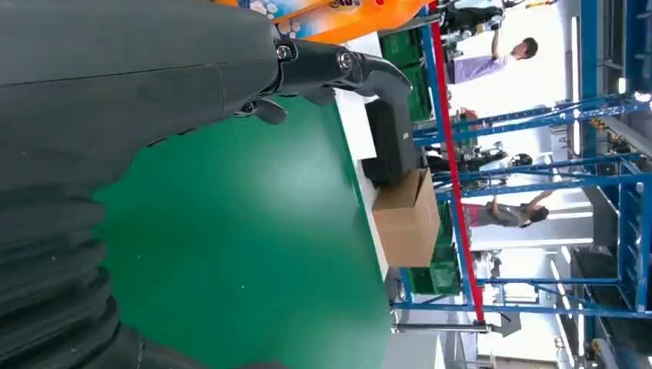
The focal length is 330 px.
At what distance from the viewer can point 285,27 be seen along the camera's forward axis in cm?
43.7

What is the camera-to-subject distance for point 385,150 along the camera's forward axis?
32.19 inches

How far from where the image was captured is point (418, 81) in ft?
6.896

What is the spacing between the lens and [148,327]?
0.272 m
